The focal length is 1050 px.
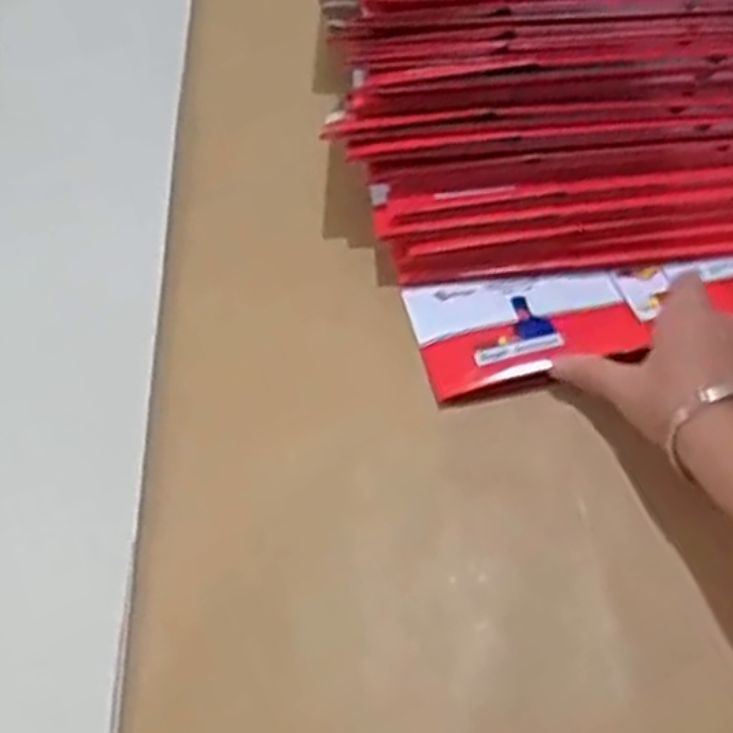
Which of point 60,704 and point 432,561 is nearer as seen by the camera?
point 60,704

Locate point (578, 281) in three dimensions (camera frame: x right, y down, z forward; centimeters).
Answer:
(13.8, -5.5, 67.2)

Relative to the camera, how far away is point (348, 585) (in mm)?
558

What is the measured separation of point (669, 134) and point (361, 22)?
23.5 cm

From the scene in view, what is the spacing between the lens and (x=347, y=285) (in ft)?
2.246

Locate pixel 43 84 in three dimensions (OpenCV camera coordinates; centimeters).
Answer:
(-24.9, -21.7, 80.6)

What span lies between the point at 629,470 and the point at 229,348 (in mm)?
248

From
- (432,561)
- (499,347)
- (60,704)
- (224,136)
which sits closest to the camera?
(60,704)

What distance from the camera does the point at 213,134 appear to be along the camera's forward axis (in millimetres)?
778

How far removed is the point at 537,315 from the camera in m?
0.660

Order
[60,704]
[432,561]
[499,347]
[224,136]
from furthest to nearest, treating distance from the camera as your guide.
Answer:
[224,136]
[499,347]
[432,561]
[60,704]

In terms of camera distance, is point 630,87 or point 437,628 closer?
point 437,628

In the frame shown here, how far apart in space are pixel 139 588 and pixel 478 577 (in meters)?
0.174

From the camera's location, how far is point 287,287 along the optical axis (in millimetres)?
682

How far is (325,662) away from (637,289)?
0.299m

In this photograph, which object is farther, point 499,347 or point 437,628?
point 499,347

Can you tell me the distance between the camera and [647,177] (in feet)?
2.237

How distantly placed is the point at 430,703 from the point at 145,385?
0.242 m

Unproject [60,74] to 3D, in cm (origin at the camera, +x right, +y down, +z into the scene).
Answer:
(-23.9, -22.8, 81.7)

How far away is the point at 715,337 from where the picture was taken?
0.558m

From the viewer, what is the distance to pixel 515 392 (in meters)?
0.616

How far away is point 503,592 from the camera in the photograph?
0.558 meters

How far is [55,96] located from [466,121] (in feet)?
1.065
